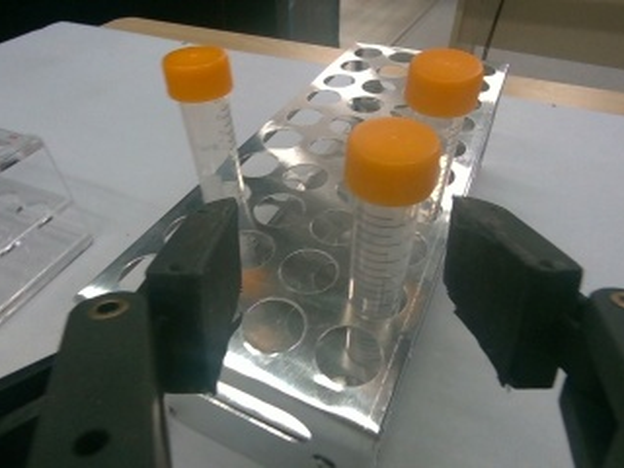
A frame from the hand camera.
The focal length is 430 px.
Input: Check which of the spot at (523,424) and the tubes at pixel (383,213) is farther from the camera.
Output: That would be the spot at (523,424).
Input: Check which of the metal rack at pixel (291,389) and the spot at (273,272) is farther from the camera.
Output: That would be the spot at (273,272).
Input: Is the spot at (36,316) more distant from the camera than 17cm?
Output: yes
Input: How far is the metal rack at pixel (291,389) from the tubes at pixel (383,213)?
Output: Roughly 5.2cm.
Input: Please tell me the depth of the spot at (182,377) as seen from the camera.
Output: Roughly 7.8cm.
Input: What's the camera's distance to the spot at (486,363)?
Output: 19.6cm, roughly.
